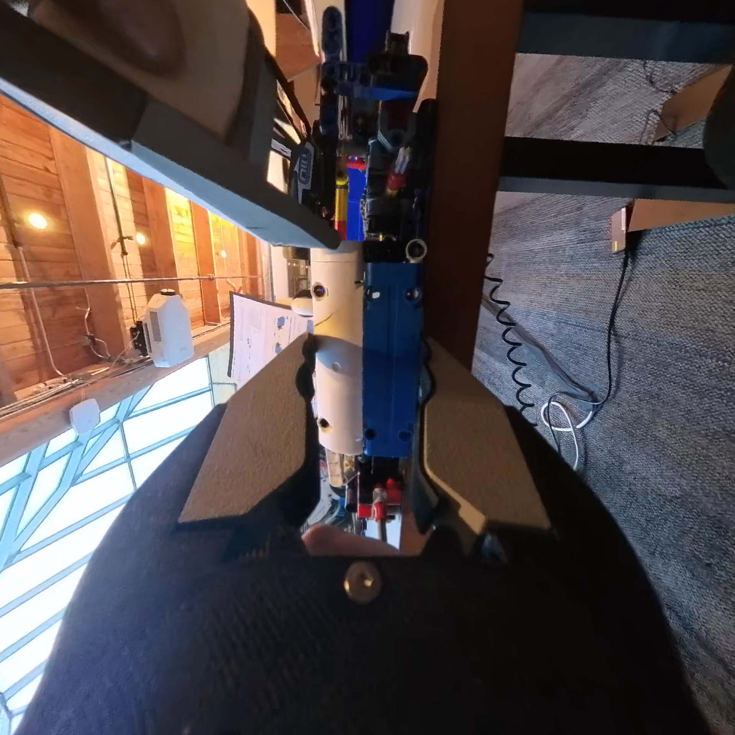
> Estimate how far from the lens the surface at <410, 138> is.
About 0.119 metres
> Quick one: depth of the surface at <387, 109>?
About 0.116 metres
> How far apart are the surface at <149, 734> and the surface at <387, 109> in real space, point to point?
About 0.166 metres
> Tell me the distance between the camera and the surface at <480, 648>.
About 0.043 metres
